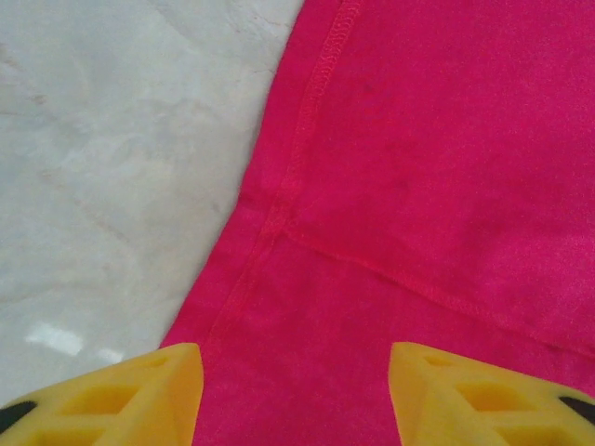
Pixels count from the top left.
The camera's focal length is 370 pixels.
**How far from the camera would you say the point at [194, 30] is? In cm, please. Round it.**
14

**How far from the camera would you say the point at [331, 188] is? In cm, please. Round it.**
16

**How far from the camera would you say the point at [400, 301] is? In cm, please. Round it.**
18

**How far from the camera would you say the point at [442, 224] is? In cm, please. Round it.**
18

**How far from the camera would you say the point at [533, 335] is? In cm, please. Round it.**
20

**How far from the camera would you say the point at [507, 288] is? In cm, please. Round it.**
19

